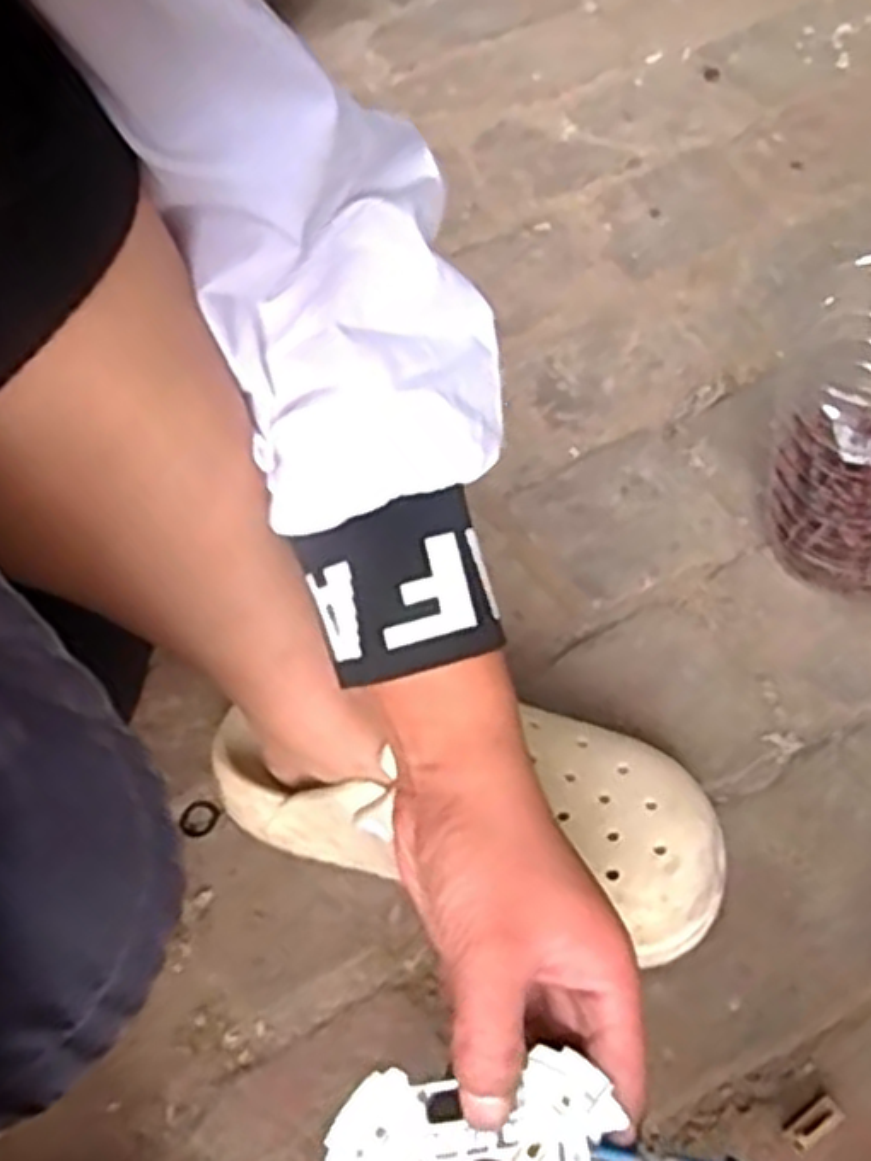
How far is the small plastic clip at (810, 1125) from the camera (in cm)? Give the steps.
Opposite edges: (789, 1144), (837, 1103)
Actual span ≈ 2.6 cm
Apparent span = sqrt((837 - 789)^2 + (1144 - 1103)^2) = 63 px
Focal length ≈ 1090 px
Depth = focal length * actual span / apparent span = 1090 * 2.6 / 63 = 45.0 cm
